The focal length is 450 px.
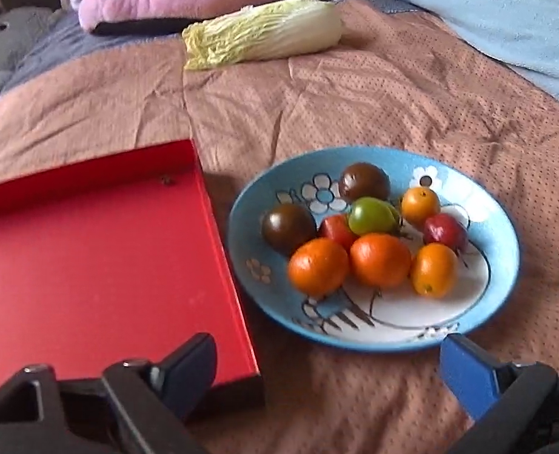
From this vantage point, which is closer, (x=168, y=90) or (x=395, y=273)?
(x=395, y=273)

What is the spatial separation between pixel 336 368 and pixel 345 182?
15.1cm

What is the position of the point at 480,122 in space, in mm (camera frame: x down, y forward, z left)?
(-110, 427, -207)

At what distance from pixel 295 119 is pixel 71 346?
30.3 cm

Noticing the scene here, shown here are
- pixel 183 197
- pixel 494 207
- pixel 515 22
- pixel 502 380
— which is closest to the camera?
pixel 502 380

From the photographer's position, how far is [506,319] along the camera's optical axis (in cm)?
25.5

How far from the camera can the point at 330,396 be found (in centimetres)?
22.9

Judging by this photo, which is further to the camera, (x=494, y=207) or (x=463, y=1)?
(x=463, y=1)

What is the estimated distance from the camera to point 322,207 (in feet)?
1.176

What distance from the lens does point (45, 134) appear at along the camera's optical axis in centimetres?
44.9

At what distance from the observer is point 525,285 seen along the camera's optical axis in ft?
0.908

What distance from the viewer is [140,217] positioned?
0.350m

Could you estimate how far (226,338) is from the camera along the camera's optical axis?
0.862 feet

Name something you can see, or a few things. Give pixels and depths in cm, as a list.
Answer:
- blue plate (498, 222): 30.2 cm
- red tray (37, 277): 30.5 cm
- fruits (371, 240): 27.7 cm

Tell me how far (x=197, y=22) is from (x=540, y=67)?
0.480 m

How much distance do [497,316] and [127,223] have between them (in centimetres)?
28.0

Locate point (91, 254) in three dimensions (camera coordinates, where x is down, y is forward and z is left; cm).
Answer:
(2.1, 32.2, 14.4)

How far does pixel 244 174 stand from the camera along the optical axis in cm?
38.1
